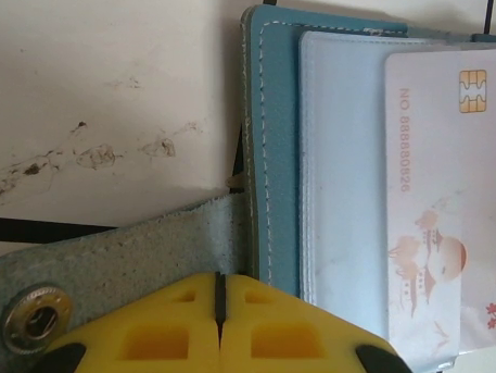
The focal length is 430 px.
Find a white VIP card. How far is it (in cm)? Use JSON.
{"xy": [470, 113], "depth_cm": 11.6}
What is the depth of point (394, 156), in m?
0.107
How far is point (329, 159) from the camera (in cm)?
9.8
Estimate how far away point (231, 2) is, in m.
0.095
